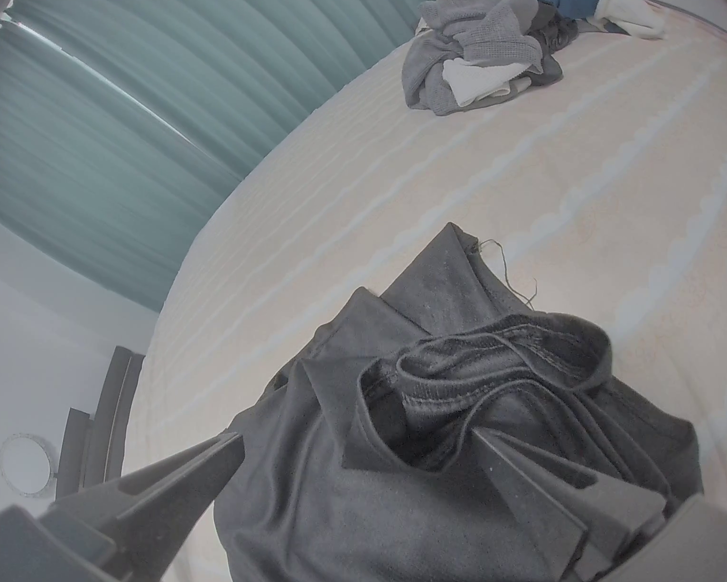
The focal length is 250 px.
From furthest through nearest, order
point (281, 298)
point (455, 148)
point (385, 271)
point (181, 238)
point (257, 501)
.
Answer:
point (181, 238)
point (281, 298)
point (455, 148)
point (385, 271)
point (257, 501)

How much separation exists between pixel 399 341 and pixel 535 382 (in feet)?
0.267

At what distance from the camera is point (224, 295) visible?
1.372 ft

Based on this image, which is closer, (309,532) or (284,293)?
(309,532)

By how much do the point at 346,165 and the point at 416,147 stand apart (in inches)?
5.09

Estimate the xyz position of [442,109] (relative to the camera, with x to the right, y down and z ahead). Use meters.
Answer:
(0.104, -0.237, 0.277)

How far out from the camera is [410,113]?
34.3cm

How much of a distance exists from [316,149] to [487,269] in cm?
52.8

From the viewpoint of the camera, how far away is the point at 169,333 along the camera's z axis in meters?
0.602

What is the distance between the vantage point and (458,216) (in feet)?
0.620

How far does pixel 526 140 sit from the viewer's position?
18.5 centimetres

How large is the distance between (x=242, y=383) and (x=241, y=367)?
0.079 ft

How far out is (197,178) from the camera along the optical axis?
1298 millimetres

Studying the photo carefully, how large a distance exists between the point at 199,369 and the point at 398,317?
0.363m

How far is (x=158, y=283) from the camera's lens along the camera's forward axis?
1758mm

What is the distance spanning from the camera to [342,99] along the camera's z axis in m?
0.735

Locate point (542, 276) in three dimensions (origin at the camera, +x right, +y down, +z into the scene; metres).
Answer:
(0.107, -0.011, 0.130)

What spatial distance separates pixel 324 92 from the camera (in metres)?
1.148

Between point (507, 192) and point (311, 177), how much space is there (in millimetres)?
368

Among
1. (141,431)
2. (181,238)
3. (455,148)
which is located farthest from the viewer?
(181,238)

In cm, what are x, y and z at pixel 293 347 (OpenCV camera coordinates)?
(-6.7, 5.4, 22.6)

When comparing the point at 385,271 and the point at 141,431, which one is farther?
the point at 141,431
